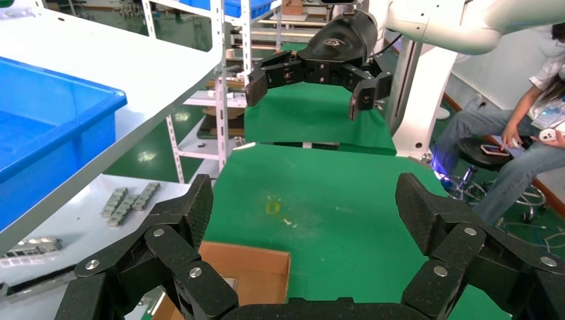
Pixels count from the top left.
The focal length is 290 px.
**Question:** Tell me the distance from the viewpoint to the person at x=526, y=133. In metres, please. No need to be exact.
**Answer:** approximately 1.72 metres

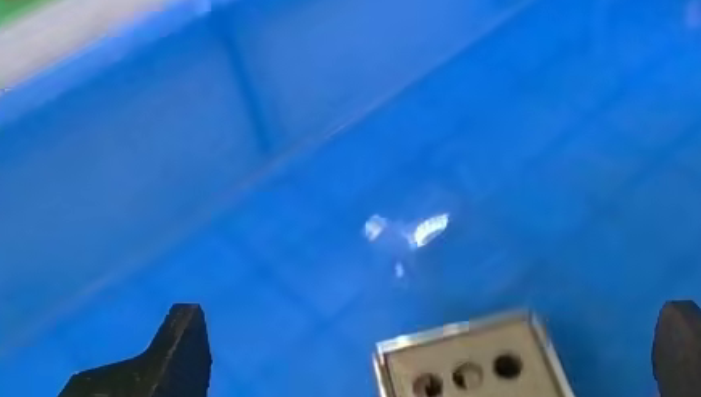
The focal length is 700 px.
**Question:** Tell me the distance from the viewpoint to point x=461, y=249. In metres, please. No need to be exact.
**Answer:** approximately 0.23 metres

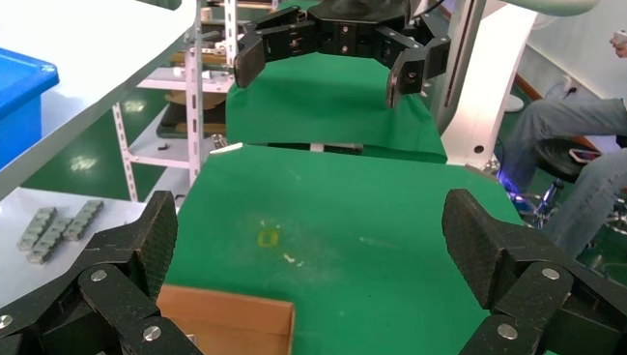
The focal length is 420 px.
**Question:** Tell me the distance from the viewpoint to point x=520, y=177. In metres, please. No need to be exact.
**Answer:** approximately 2.12 metres

